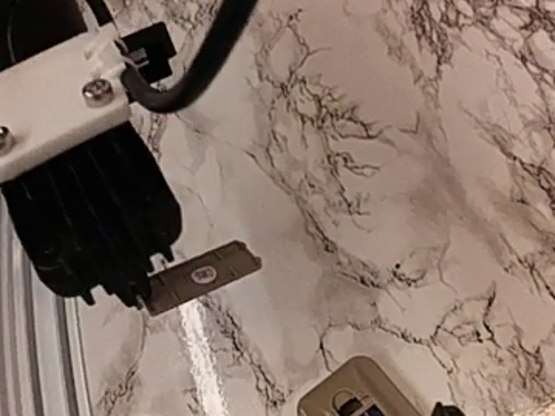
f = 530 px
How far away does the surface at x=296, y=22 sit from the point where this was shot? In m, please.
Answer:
about 0.413m
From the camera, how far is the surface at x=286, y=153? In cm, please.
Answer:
about 35.5cm
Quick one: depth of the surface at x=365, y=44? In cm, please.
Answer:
about 38.1cm
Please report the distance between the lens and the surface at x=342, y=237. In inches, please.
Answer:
about 12.4in
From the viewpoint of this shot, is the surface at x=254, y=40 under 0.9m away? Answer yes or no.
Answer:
yes
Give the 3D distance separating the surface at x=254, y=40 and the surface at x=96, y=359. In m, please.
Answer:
about 0.270m
